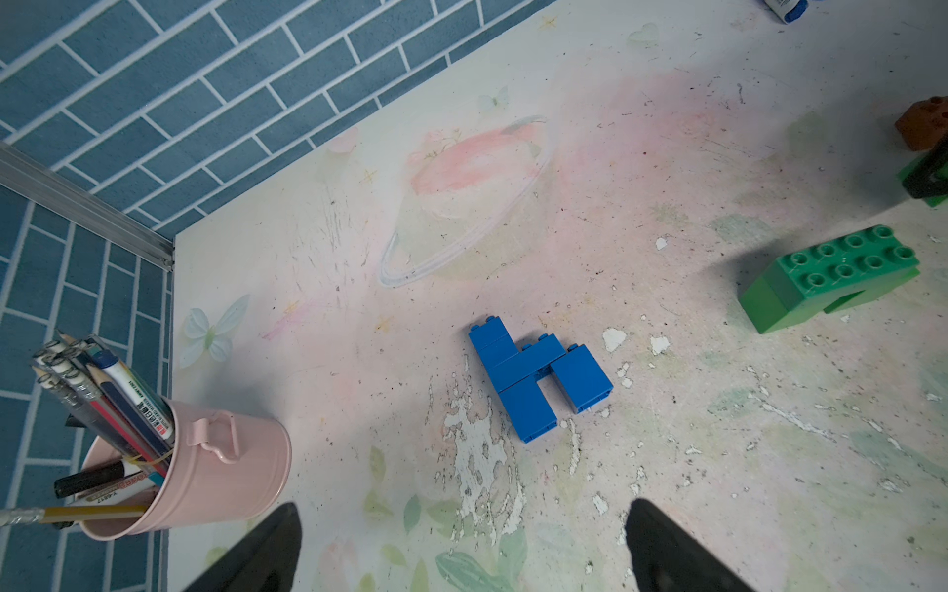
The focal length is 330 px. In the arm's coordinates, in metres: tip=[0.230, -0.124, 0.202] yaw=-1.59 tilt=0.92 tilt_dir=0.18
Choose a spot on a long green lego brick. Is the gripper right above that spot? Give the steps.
Long green lego brick: at (844, 272)
Spot straight below the gripper: (523, 487)
Offset right in the picture ≈ 0.216 m
Offset up in the picture ≈ 0.118 m
Picture right, in the arm's axes = (cos(yaw), sin(yaw)) = (cos(-1.59), sin(-1.59)) = (-0.019, -1.000)
Picture up, in the arm's axes = (-sin(yaw), cos(yaw)) = (1.000, -0.019)
Move = offset right · picture right + offset up · picture up = 0.216 · (-0.019, -1.000) + 0.118 · (1.000, -0.019) = (0.114, -0.218) m
Target = tip + move = (0.230, -0.124) + (0.114, -0.218) = (0.344, -0.342) m
Length of the move = √(0.114² + (-0.218)²) = 0.246 m
Lined up (within 0.02 m)? 0.246 ≥ 0.02, so no
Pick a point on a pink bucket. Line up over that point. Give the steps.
Pink bucket: at (228, 471)
Spot straight below the gripper: (523, 487)
Offset right in the picture ≈ -0.231 m
Offset up in the picture ≈ 0.012 m
Picture right, in the arm's axes = (cos(yaw), sin(yaw)) = (cos(-1.59), sin(-1.59)) = (-0.019, -1.000)
Picture up, in the arm's axes = (-sin(yaw), cos(yaw)) = (1.000, -0.019)
Move = offset right · picture right + offset up · picture up = -0.231 · (-0.019, -1.000) + 0.012 · (1.000, -0.019) = (0.016, 0.231) m
Target = tip + move = (0.230, -0.124) + (0.016, 0.231) = (0.246, 0.107) m
Length of the move = √(0.016² + 0.231²) = 0.232 m
Already lined up (within 0.02 m)? 0.232 ≥ 0.02, so no
